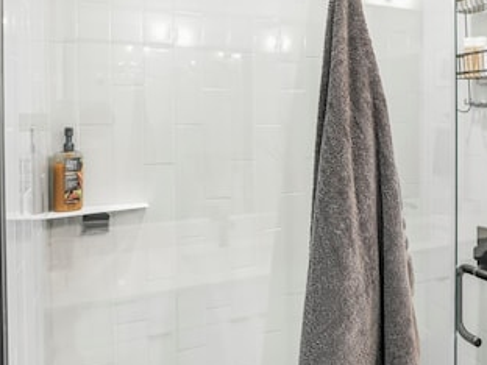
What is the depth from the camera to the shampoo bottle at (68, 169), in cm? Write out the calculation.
Edges: (66, 127), (65, 211)
Actual span across the line of sight ≈ 16.8 cm
Span in the image = √((66 − 65)² + (211 − 127)²) = 84 px
Focal length ≈ 480 px
Distance = focal length × actual span ÷ span in the image = 480 × 16.8 ÷ 84 = 96.0 cm
